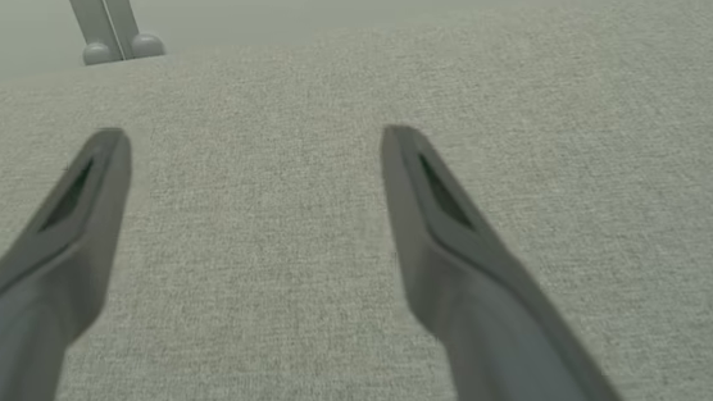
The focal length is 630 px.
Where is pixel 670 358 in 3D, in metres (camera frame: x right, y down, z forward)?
(0.098, 0.049, 0.233)

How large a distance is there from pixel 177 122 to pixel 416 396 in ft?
0.674

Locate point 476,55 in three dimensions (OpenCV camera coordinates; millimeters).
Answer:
(71, -86, 388)

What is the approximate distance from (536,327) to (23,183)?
31.1 cm

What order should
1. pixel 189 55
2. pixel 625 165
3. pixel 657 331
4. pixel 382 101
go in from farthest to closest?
pixel 189 55 → pixel 382 101 → pixel 625 165 → pixel 657 331

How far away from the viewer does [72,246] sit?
0.077 m

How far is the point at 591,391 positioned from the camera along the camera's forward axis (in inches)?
2.83

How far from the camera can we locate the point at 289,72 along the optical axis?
391mm

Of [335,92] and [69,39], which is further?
[69,39]

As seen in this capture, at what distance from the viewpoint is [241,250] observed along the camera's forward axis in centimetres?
27.4

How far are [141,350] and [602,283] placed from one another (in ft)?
0.558

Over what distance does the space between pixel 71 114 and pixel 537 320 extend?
361 millimetres

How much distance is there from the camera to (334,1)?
76.4cm

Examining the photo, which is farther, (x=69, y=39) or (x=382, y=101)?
(x=69, y=39)

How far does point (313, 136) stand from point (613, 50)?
7.05 inches

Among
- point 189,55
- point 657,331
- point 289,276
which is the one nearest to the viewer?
point 657,331

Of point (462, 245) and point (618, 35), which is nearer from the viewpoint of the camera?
point (462, 245)

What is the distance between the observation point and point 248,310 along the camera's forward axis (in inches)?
9.91

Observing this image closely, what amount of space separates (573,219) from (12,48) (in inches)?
28.97

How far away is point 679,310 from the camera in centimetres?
24.6

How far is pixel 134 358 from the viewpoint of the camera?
0.780 ft

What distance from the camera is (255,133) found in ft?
1.110

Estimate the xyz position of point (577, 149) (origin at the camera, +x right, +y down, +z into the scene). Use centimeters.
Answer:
(9.9, -2.5, 31.2)
